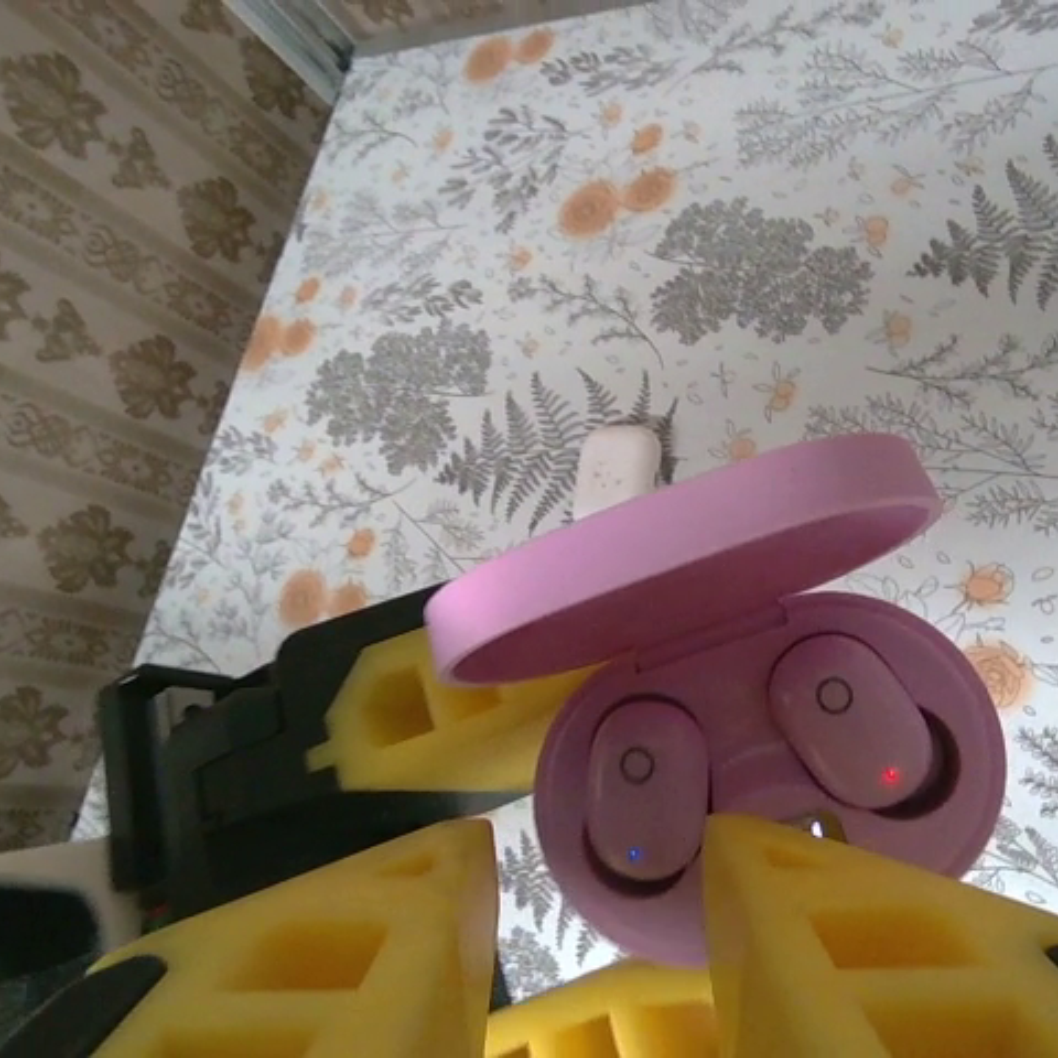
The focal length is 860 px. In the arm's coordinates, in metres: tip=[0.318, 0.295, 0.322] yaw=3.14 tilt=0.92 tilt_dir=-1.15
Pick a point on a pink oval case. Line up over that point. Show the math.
Pink oval case: at (677, 585)
Where the gripper would land: (650, 856)
Error right in the picture ≈ 0.015 m
Error up in the picture ≈ 0.025 m
Picture right, in the arm's axes = (cos(yaw), sin(yaw)) = (cos(3.14), sin(3.14)) = (-1.000, 0.002)
Picture up, in the arm's axes = (-sin(yaw), cos(yaw)) = (-0.002, -1.000)
Move = error right × picture right + error up × picture up = 0.015 × (-1.000, 0.002) + 0.025 × (-0.002, -1.000) = (-0.015, -0.025) m
Target = tip + move = (0.318, 0.295) + (-0.015, -0.025) = (0.303, 0.270) m
Distance to move = √((-0.015)² + (-0.025)²) = 0.029 m
Lined up already (within 0.02 m)? 0.029 ≥ 0.02, so no
